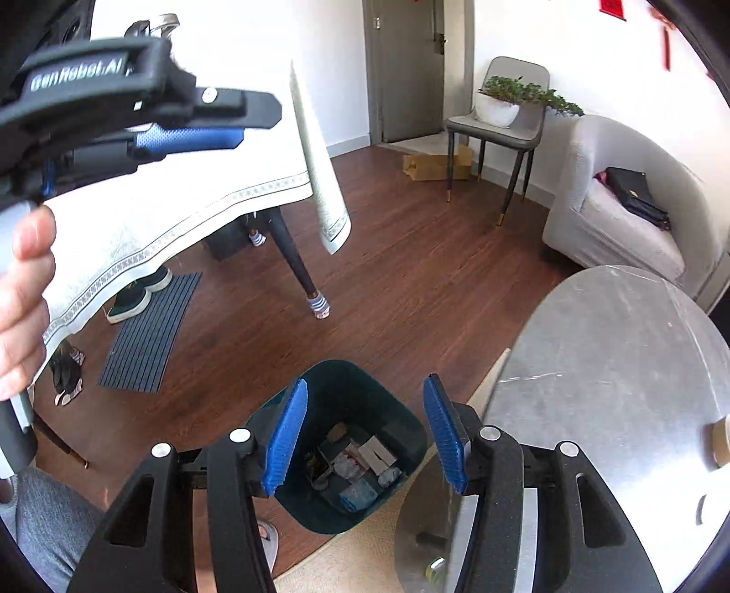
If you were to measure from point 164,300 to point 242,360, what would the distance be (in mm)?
542

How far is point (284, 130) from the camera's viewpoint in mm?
386

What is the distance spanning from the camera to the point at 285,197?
457 millimetres

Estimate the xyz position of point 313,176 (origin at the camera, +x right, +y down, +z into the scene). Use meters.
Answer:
(-0.094, -0.245, 0.476)

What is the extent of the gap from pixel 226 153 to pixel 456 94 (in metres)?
2.682

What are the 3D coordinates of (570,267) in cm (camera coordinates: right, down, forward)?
(89.0, -17.5, 96.1)

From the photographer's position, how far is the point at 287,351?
2.577ft

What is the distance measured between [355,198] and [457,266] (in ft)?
2.255

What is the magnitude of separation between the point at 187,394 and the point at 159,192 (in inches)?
24.18

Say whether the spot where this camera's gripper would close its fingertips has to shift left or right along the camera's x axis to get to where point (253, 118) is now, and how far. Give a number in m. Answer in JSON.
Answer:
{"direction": "left", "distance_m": 0.046}

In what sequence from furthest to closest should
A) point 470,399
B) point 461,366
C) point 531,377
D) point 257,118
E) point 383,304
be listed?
point 383,304 > point 461,366 > point 470,399 > point 531,377 > point 257,118

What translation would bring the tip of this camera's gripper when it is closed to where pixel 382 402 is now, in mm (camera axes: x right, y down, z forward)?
(28, 117, 310)

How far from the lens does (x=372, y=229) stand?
1.169 meters

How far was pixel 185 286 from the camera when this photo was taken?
39.56 inches

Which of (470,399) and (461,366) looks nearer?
(470,399)

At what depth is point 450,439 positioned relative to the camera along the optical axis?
0.246 ft

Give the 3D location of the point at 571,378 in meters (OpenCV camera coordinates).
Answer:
(0.134, 0.046, 0.140)

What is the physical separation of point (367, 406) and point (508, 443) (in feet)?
1.543

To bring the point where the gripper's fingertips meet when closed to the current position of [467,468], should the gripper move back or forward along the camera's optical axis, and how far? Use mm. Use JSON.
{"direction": "back", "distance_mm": 67}

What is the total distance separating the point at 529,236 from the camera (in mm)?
1104

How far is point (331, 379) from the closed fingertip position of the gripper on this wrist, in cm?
34.9

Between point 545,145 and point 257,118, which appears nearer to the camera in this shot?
point 257,118

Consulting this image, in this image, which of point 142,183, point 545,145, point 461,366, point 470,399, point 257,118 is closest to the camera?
point 257,118

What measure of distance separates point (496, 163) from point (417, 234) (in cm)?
84.5

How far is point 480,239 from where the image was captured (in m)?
1.095

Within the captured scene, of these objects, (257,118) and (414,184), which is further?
(414,184)

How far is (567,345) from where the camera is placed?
6.16 inches
